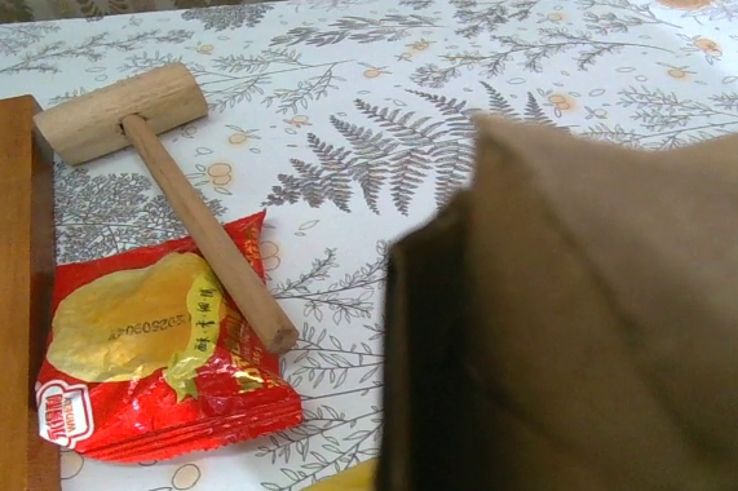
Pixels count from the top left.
Q1. Should a rope on the red snack packet @ <157, 372> be pulled rightwards to centre it in the frame?
A1. yes

Q2. If motion from the wooden block @ <23, 476>'s position to the red snack packet @ <157, 372>'s position continued one more equal step, would it end up to the left or right of the red snack packet @ <157, 372>?
A2. right

Q3. If this photo were rotated 360 degrees, which side would the wooden block @ <23, 476> be on, left or right?
A3. left

Q4. If the camera's near clipping plane were pushed steadily outward, which of the wooden mallet or the red snack packet @ <157, 372> would get clipped first?
A4. the red snack packet

Q5. Which would a tape measure from the camera show a smaller reading for, the wooden block @ <23, 476> or the wooden mallet?
A5. the wooden block

Q6. Suppose I mirror this picture across its vertical axis. Would the wooden mallet then appear on the left or right?
A6. right

